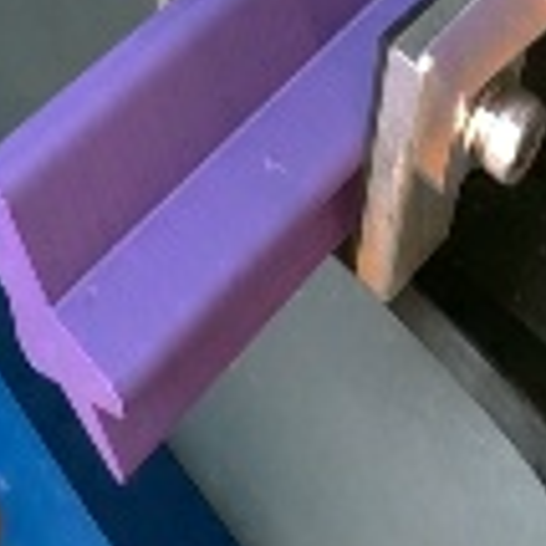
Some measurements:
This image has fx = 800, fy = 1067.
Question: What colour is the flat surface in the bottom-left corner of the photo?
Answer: Bright blue

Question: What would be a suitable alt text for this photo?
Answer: Close-up of a long purple grooved bar beside a metal bracket with a bolt, above grey and blue surfaces.

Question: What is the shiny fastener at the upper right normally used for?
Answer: Holding parts together

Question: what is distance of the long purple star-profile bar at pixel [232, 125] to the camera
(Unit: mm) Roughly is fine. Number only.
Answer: 133

